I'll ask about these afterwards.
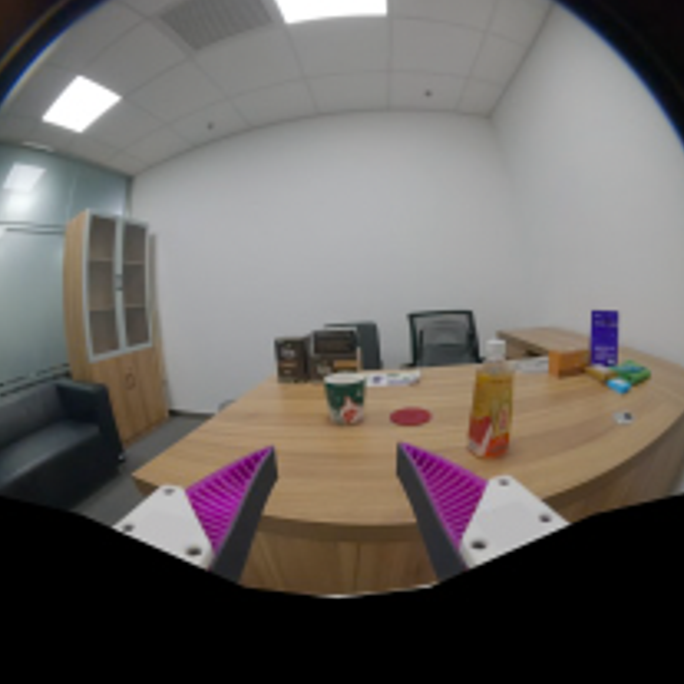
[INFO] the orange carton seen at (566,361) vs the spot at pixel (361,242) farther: the spot at pixel (361,242)
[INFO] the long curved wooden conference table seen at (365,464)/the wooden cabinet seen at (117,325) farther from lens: the wooden cabinet
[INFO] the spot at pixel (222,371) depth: 2.22 m
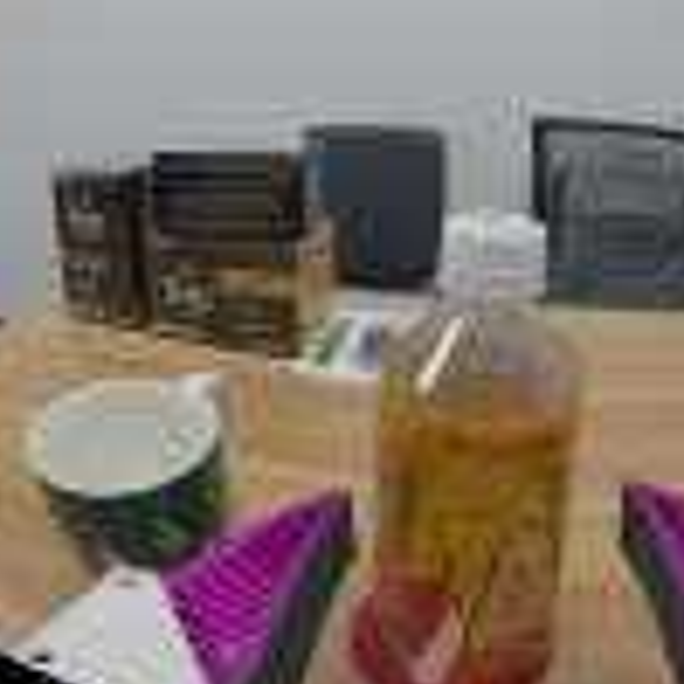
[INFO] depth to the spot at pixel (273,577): 0.12 m
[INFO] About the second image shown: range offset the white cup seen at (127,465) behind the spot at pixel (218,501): 0.05 m
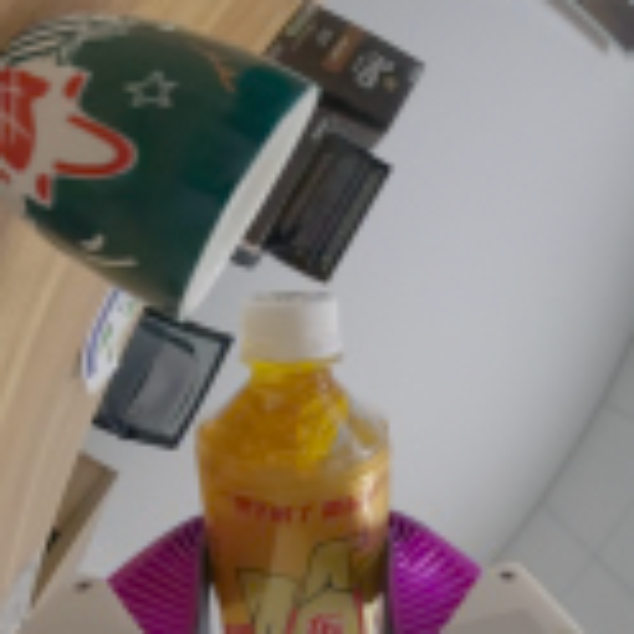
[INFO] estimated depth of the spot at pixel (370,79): 0.41 m
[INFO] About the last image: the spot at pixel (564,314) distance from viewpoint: 1.74 m
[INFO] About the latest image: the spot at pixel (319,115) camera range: 0.40 m
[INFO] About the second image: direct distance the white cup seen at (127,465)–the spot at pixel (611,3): 1.59 m
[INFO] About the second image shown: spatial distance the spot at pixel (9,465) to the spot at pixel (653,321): 0.60 m
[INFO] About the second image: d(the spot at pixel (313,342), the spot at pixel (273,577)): 0.42 m
